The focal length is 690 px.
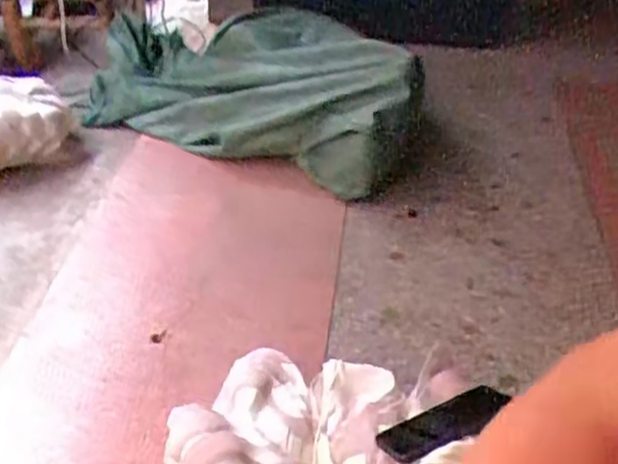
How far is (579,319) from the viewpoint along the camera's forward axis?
1346 mm

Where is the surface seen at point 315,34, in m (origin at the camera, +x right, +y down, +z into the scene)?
(0.017, -0.516, 1.813)

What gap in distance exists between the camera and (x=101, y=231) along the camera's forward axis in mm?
1478

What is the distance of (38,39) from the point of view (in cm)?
198.4

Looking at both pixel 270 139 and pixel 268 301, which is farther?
pixel 270 139

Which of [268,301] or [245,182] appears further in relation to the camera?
[245,182]

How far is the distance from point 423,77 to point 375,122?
0.14m

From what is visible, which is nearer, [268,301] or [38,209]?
[268,301]

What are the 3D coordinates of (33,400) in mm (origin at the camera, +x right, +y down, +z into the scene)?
(-424, 260, 1061)

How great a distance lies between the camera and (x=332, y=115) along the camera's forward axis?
150.1 cm

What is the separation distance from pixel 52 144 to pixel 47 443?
0.80 meters

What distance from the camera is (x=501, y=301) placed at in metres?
1.34

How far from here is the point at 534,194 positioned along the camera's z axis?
1540mm

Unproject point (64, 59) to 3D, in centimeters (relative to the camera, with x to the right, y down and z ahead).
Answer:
(-69.8, -49.3, 198.2)

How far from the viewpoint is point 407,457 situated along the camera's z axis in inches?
33.39

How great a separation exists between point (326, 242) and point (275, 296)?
0.532 ft

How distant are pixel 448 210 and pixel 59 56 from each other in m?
1.21

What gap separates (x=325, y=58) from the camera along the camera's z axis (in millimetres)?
1732

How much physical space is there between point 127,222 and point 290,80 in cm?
58.7

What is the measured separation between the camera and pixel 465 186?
62.51 inches

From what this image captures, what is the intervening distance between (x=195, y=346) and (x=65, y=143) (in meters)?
0.68

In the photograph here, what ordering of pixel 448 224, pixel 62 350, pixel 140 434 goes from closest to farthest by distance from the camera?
pixel 140 434 → pixel 62 350 → pixel 448 224

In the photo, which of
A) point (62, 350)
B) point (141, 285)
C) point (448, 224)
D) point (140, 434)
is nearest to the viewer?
point (140, 434)
